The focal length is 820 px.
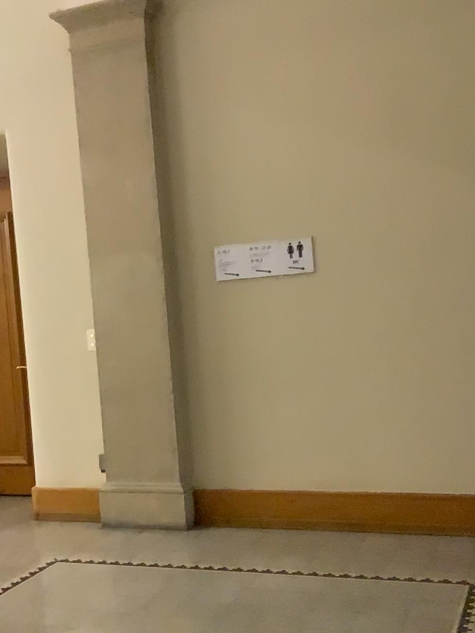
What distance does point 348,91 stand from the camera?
472cm

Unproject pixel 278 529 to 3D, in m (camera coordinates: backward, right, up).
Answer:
(-4.88, 0.24, -1.26)

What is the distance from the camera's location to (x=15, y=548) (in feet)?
15.9

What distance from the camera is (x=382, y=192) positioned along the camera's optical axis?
4.69 metres

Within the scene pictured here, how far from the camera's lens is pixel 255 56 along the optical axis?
4920mm

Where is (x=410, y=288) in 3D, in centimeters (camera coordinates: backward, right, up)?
(-466, 98, 16)

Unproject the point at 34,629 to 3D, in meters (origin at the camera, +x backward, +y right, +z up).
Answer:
(-3.60, -0.89, -1.37)

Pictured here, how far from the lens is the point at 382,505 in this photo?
4.74 metres

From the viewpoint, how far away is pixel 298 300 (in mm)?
4909

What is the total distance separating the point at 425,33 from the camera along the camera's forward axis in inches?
179

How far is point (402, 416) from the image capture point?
4710 mm

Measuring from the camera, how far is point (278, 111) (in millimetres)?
4884
